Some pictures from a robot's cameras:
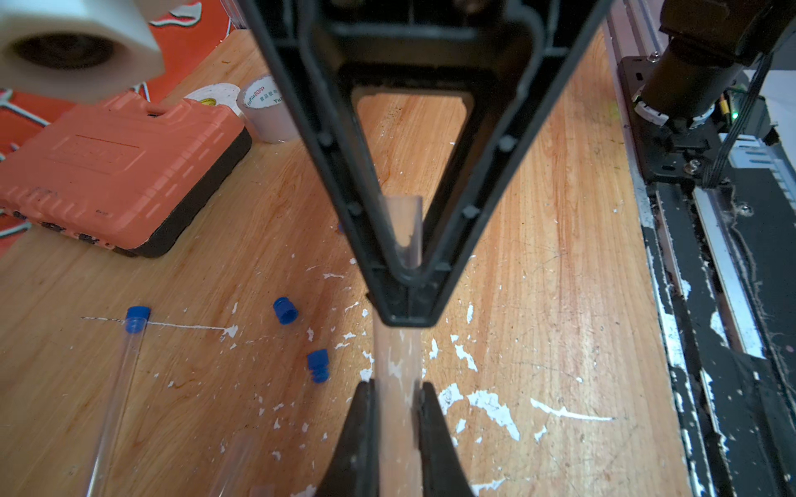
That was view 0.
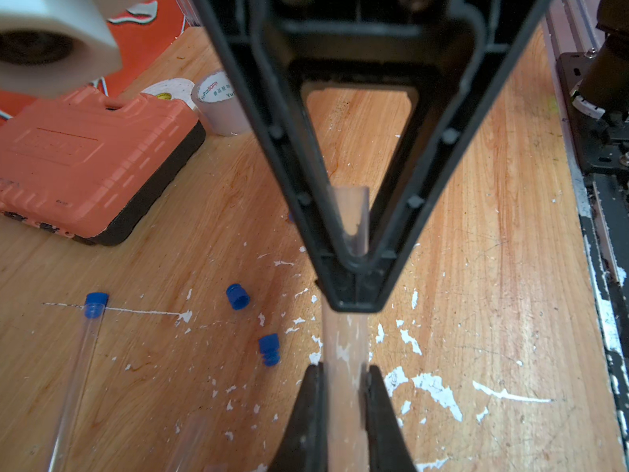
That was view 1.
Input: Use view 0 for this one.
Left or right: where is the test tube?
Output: left
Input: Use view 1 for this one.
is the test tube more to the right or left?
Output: left
